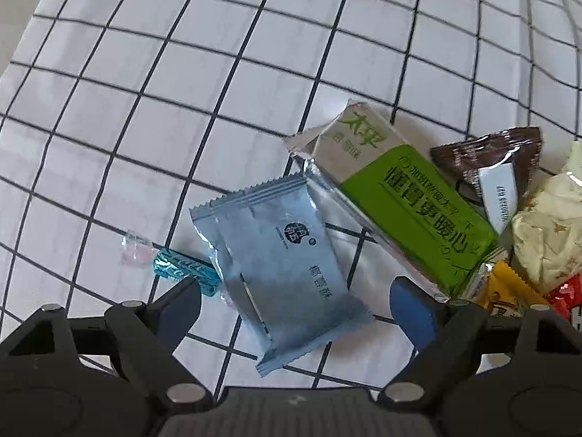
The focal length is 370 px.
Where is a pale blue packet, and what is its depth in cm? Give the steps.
Location: (280, 261)
Endpoints: (241, 190), (318, 349)
Apparent size = sqrt((318 - 241)^2 + (349 - 190)^2) = 177 px
Actual size: about 8.2 cm
Distance from the camera = focal length * actual size / apparent size = 370 * 8.2 / 177 = 17.1 cm
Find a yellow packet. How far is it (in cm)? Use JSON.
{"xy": [506, 295], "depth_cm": 16.4}
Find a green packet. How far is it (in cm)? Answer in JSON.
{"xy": [404, 202], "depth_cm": 17.2}
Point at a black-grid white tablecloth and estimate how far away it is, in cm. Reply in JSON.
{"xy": [250, 27], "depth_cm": 20.4}
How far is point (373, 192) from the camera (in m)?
0.172
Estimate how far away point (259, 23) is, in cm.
20.5
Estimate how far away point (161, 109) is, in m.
0.192
